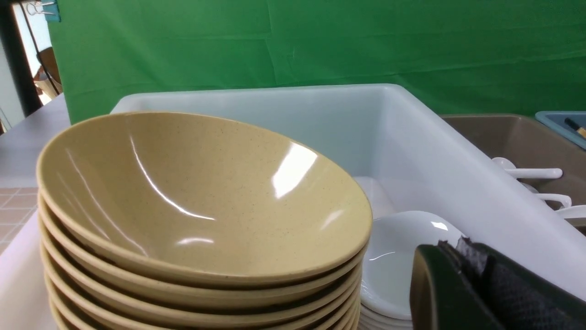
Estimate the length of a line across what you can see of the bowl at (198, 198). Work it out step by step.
Real size ≈ 21.0 cm
Edges: (37, 175), (370, 228)
Size in the image = √((370 - 37)² + (228 - 175)²) = 337 px
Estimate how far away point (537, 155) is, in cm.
66.0
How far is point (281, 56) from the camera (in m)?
0.68
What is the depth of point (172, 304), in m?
0.20
